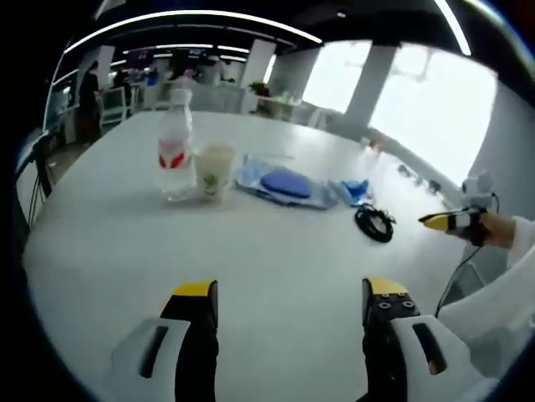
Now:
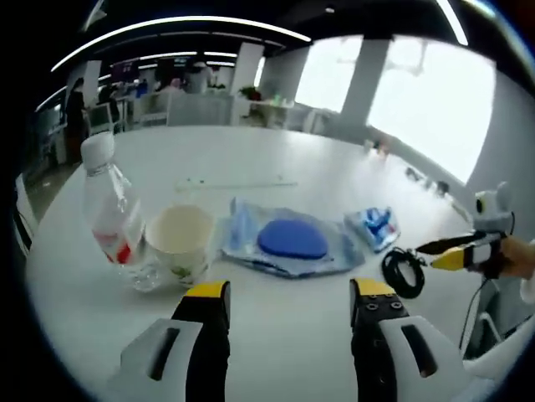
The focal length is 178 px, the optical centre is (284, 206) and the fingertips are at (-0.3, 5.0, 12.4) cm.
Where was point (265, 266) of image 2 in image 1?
[264, 194]
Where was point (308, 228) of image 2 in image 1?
[297, 179]
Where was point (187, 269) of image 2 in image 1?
[216, 176]
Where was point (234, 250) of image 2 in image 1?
[244, 183]
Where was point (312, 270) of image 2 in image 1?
[297, 202]
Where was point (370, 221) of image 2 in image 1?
[349, 184]
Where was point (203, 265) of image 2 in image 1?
[225, 179]
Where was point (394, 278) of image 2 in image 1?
[366, 226]
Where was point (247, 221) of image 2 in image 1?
[254, 171]
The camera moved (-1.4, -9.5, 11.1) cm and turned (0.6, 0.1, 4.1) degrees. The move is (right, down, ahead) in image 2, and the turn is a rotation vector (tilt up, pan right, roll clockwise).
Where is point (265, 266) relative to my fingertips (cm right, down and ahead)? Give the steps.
Match in image 1: (264, 194)
Lens distortion: small
Corrected for the turn = (264, 194) rotated by (-0.6, -0.1, -4.1) degrees = (263, 197)
Disparity in y = 197 - 266 = -69 px
Pixels from centre = 197 - 206 = -9 px
Depth = (focal length * move down - pixels from centre * move ahead) / disparity = (178 * (-9.5) - (-9) * 11.1) / (-69) = (-1691 - (-99.9)) / (-69) = -1591.1 / (-69) = 23.1 cm
Right of the camera ≈ -2.6 cm
Down from the camera ≈ 8.2 cm
From the fingertips = (right, down, depth) - fingertips = (-2.6, 8.2, 23.1) - (-0.3, 5.0, 12.4) = (-2.3, 3.2, 10.7) cm
Would closing now pinch that exact spot? no
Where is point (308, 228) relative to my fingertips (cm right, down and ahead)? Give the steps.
Match in image 1: (297, 179)
Lens distortion: small
Corrected for the turn = (297, 179) rotated by (-0.6, -0.1, -4.1) degrees = (295, 180)
Disparity in y = 180 - 228 = -48 px
Pixels from centre = 180 - 206 = -26 px
Depth = (focal length * move down - pixels from centre * move ahead) / disparity = (178 * (-9.5) - (-26) * 11.1) / (-48) = (-1691 - (-288.6)) / (-48) = -1402.4 / (-48) = 29.2 cm
Right of the camera = (x - centre x) * depth / focal length = (308 - 284) * 29.2 / 178 = 3.9 cm
Down from the camera = (y - centre y) * depth / focal length = (228 - 206) * 29.2 / 178 = 3.6 cm
From the fingertips = (right, down, depth) - fingertips = (3.9, 3.6, 29.2) - (-0.3, 5.0, 12.4) = (4.2, -1.4, 16.8) cm
Would closing now pinch that exact spot? no
